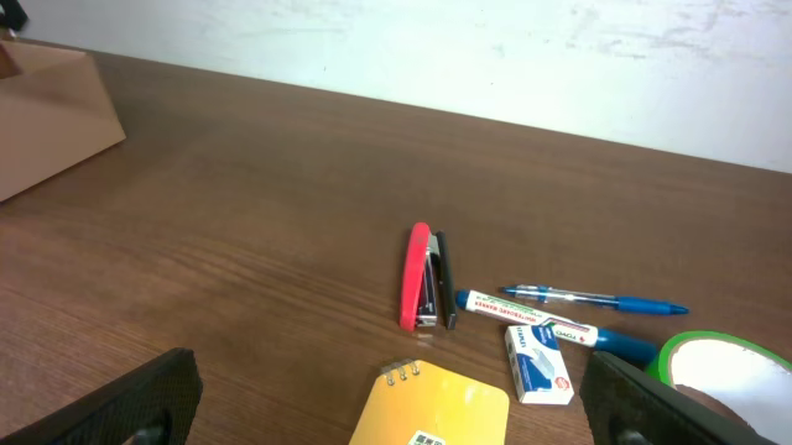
the move, not forward, that aims the claw at the yellow spiral notepad? -> 2.1 cm right, then 12.5 cm down.
How much do the fingers need to go left or right to get in line with the blue pen seen at column 540, row 292? -> 11.6 cm right.
Tool tip moves 20 cm along its heading. Still short of the hollow green tape roll afterwards? -> Nope.
Report the distance the glossy red stapler lies ahead of the fingertips along the gripper's heading. -> 20.6 cm.
Is the hollow green tape roll sitting left or right of the fingertips? -> Right.
quick check: the glossy red stapler left or right of the tool tip -> Right.
